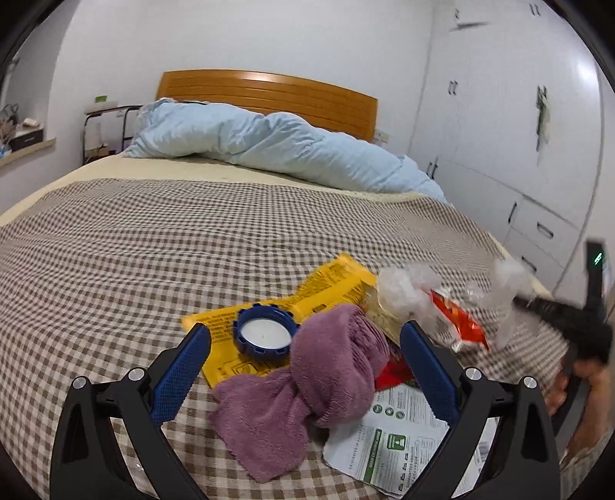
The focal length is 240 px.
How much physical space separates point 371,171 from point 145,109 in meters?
1.176

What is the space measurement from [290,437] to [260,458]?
2.2 centimetres

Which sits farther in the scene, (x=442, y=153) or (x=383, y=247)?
(x=442, y=153)

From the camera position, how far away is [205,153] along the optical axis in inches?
34.74

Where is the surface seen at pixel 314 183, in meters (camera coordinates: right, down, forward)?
(0.035, -0.262, 0.801)

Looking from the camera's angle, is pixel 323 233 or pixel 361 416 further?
pixel 323 233

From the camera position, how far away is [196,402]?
129 millimetres

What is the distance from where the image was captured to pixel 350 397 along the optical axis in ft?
0.372

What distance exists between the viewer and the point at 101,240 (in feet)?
0.880

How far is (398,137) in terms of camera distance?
1849 mm

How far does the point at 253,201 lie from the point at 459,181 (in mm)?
1521

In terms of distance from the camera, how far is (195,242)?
1.043ft

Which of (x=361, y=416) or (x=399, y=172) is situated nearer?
(x=361, y=416)

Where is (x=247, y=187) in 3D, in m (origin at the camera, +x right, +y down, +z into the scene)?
(-0.152, -0.189, 0.602)

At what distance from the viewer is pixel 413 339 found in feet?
0.316

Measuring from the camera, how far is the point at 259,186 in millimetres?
623

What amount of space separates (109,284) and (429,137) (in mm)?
2195
